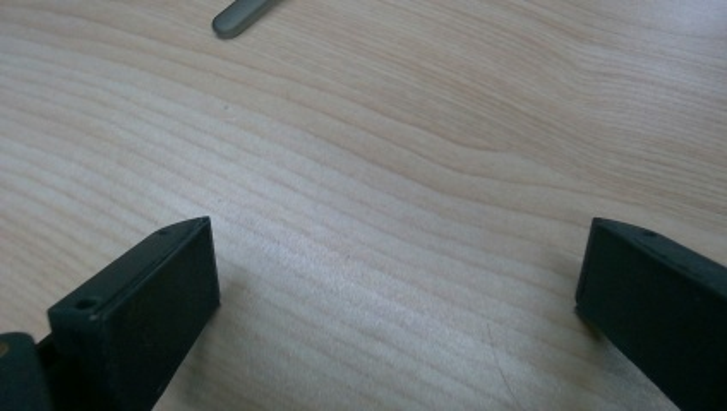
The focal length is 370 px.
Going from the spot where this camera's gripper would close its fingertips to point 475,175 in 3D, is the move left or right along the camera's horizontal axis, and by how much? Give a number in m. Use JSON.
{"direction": "right", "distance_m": 0.026}

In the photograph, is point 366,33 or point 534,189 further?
point 366,33

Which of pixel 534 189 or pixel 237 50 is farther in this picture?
pixel 237 50

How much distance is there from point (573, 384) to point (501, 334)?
0.065ft

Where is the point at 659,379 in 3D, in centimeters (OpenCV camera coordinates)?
(5.3, 3.1, 6.6)

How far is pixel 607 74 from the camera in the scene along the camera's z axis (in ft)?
0.428

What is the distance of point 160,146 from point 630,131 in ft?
0.501

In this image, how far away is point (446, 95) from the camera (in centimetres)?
12.7

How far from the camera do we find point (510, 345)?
94mm

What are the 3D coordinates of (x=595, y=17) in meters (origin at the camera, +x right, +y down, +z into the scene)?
(0.090, -0.073, 0.143)

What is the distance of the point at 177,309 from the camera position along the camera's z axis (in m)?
0.070

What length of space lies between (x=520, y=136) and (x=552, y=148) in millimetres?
11

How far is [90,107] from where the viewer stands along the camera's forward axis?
0.128 metres

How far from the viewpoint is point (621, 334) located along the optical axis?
0.242ft

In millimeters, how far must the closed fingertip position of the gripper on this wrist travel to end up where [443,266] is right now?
19

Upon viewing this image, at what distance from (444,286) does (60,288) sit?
0.347 ft

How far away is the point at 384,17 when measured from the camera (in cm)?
14.5

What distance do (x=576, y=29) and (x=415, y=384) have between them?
5.48 inches

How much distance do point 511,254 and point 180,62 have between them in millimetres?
131

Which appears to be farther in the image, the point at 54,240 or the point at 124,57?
the point at 124,57

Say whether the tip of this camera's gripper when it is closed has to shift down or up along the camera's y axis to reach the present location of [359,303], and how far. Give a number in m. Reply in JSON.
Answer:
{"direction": "down", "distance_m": 0.020}

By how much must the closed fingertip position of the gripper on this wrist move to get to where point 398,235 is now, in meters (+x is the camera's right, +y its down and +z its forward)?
(0.001, 0.002, -0.006)

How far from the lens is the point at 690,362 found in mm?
61

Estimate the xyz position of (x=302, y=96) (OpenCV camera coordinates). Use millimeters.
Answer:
(-21, -37, 128)

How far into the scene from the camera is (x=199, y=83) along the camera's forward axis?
13.2 cm
